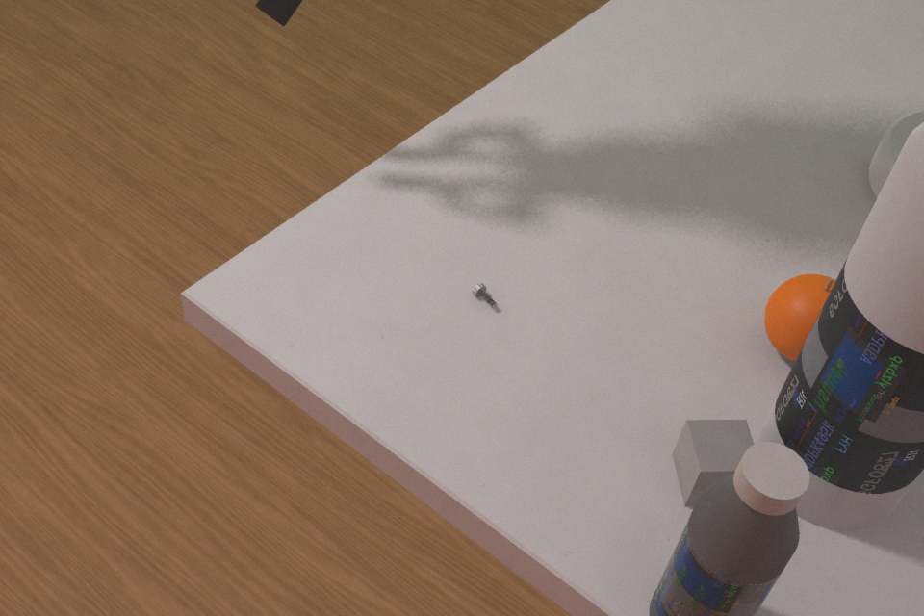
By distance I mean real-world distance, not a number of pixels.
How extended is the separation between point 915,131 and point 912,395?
13.0 centimetres

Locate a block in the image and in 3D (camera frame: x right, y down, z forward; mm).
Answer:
(708, 453), at (139, 82, 605)

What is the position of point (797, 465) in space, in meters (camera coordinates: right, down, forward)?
(0.148, 0.069, 0.473)

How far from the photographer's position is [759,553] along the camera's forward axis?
0.482 meters

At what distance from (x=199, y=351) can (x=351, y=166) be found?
0.484 m

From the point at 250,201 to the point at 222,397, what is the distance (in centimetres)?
41.9

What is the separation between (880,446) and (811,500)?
0.065m

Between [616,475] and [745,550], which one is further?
[616,475]

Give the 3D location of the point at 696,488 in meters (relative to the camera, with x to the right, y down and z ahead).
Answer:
(0.133, 0.102, 0.609)

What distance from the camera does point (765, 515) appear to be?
0.473 metres

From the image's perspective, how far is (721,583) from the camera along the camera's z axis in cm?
50.1

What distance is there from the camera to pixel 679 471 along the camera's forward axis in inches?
24.92

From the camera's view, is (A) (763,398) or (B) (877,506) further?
(A) (763,398)

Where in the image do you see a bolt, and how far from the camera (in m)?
(480, 292), 0.715 m

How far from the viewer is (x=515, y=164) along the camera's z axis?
2.680 ft

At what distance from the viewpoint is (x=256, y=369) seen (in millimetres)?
690

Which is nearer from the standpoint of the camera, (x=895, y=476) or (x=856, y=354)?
(x=856, y=354)

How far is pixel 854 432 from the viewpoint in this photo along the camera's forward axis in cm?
56.1

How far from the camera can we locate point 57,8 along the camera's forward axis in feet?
7.064
